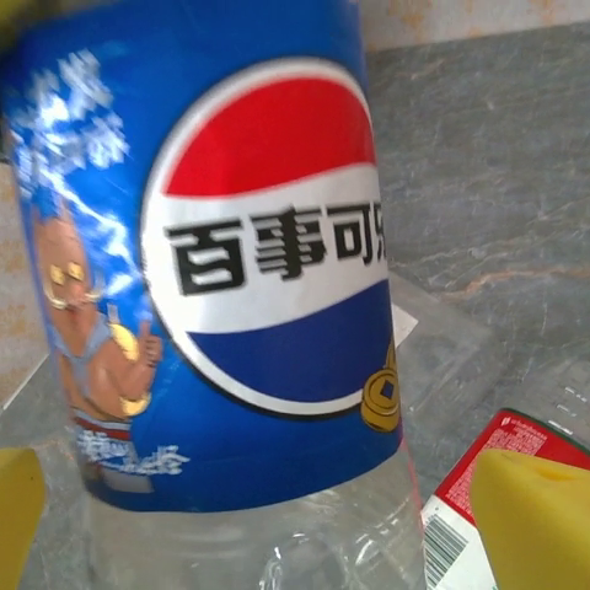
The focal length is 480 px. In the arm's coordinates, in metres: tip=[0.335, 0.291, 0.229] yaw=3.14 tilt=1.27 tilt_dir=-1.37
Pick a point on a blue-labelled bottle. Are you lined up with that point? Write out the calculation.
Blue-labelled bottle: pixel (189, 138)
Spot straight below the gripper: (257, 471)
Error right in the picture ≈ 0.023 m (measured parallel to the ground, though from here the point appears left of the landing spot)
Error up in the picture ≈ 0.027 m
Picture right, in the arm's axes = (cos(yaw), sin(yaw)) = (cos(3.14), sin(3.14)) = (-1.000, 0.002)
Picture up, in the arm's axes = (-sin(yaw), cos(yaw)) = (-0.002, -1.000)
Move = error right * picture right + error up * picture up = 0.023 * (-1.000, 0.002) + 0.027 * (-0.002, -1.000) = (-0.023, -0.027) m
New position = tip + move = (0.335, 0.291) + (-0.023, -0.027) = (0.312, 0.264) m
Length of the move = sqrt((-0.023)^2 + (-0.027)^2) = 0.035 m
Lined up (within 0.02 m)? 0.035 >= 0.02, so no
